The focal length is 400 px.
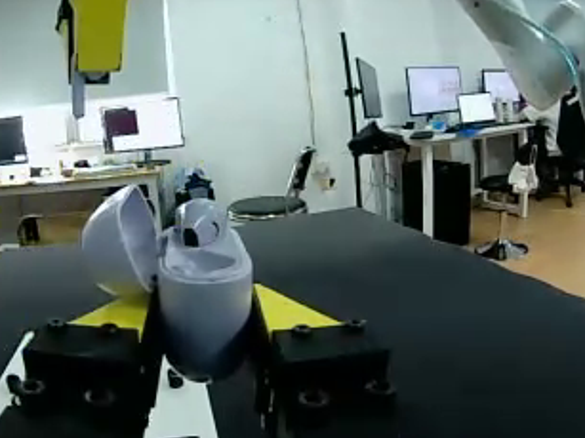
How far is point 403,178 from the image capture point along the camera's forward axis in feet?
9.045

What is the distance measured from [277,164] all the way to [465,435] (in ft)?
9.143

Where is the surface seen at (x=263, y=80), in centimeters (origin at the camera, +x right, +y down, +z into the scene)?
(-19.2, -99.5, 278.3)

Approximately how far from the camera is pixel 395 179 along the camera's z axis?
2.866 m

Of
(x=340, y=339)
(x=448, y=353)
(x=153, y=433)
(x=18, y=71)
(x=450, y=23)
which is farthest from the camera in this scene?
(x=450, y=23)

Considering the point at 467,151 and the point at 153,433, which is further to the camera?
the point at 467,151

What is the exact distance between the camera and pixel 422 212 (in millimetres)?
2643

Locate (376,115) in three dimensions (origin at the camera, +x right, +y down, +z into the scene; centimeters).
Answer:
(53.8, -62.1, 241.7)

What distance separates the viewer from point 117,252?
98 millimetres

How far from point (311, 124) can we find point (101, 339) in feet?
9.741

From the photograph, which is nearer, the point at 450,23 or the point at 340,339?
the point at 340,339

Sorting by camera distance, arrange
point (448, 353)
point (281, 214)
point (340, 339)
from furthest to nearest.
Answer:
point (281, 214)
point (448, 353)
point (340, 339)

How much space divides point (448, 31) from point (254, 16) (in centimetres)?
177.0

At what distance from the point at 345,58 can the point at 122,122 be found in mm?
1491

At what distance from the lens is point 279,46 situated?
2771 millimetres

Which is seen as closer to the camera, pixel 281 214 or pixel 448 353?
pixel 448 353

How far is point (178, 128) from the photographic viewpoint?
241.1 cm

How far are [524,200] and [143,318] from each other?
10.478 ft

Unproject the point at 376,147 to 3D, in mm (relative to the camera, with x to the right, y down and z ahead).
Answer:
(502, -401, 2318)

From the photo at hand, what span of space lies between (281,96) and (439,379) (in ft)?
9.121

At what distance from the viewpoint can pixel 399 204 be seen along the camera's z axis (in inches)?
113.89

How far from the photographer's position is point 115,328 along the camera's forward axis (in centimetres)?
8.6

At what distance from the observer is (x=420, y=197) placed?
8.648 ft
